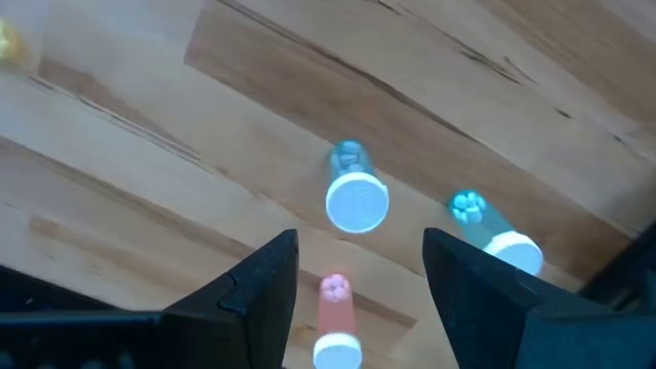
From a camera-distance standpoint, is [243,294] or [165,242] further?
[165,242]

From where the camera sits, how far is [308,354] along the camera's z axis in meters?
0.268

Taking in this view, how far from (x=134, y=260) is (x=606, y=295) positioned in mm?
332

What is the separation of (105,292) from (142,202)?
0.276 ft

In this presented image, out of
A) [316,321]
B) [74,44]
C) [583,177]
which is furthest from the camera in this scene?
[316,321]

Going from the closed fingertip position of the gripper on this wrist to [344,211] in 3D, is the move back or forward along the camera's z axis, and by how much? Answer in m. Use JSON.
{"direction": "forward", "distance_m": 0.034}

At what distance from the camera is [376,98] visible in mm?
185

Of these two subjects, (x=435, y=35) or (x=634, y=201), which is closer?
(x=435, y=35)

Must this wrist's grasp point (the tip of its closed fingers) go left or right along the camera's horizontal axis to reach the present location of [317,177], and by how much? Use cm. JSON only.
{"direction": "left", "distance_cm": 2.1}

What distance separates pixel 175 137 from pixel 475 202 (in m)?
0.184

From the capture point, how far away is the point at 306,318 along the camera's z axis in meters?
0.251

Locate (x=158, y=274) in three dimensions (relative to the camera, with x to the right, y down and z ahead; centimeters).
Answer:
(-12.2, 6.1, 22.9)

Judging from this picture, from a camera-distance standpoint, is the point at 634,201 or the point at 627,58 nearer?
the point at 627,58

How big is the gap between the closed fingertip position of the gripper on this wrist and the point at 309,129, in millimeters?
99

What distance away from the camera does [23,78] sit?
17.3 centimetres

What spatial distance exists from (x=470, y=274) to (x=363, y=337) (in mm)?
210

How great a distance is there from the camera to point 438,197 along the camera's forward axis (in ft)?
0.696

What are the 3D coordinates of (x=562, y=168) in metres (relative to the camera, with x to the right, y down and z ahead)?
(0.143, -0.011, 0.207)

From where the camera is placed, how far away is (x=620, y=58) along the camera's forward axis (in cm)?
18.0

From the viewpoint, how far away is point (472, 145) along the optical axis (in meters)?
0.198

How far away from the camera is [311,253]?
0.227m

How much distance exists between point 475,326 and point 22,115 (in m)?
0.240

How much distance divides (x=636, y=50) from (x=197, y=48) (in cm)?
23.4

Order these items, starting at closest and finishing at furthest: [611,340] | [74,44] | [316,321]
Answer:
[611,340] < [74,44] < [316,321]

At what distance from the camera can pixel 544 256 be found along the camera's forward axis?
0.236 metres

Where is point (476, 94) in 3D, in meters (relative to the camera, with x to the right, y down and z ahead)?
(0.080, -0.051, 0.186)

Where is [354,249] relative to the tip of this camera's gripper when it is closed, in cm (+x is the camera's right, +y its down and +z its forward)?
(0.3, 2.5, 11.7)
